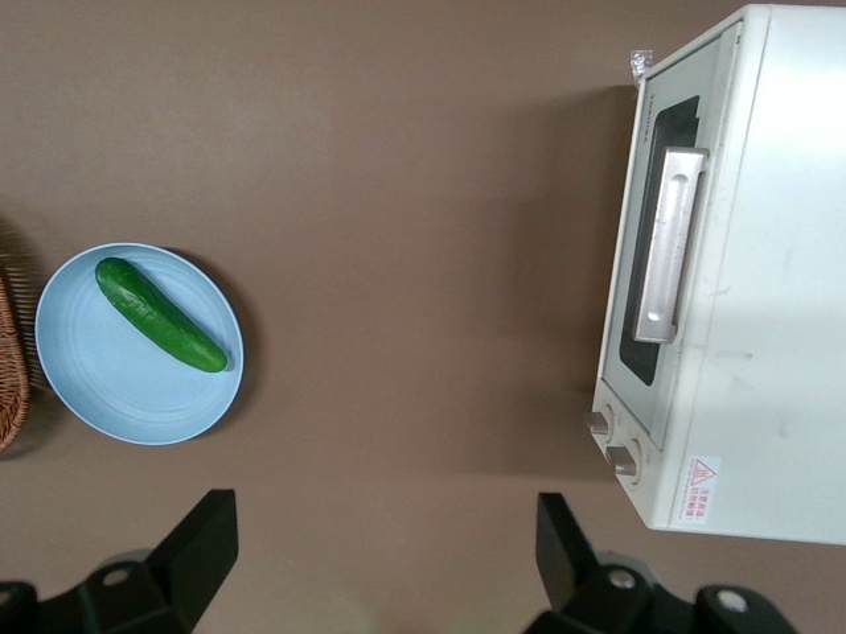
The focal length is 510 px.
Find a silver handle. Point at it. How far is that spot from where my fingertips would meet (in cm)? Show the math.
Where the fingertips would meet: pixel (397, 492), depth ~ 15.5 cm
Silver handle: pixel (682, 161), depth ~ 33.2 cm
Ahead = object depth - fingertip depth = 33.2 - 15.5 = 17.7 cm
Right of the fingertips ~ 17.6 cm
Down from the fingertips ~ -15.6 cm
Distance = sqrt(ahead**2 + right**2 + down**2) = sqrt(17.7**2 + 17.6**2 + (-15.6)**2) = 29.4 cm
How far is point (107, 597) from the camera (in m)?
0.088
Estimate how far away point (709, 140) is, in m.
0.332
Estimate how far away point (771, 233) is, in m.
0.323
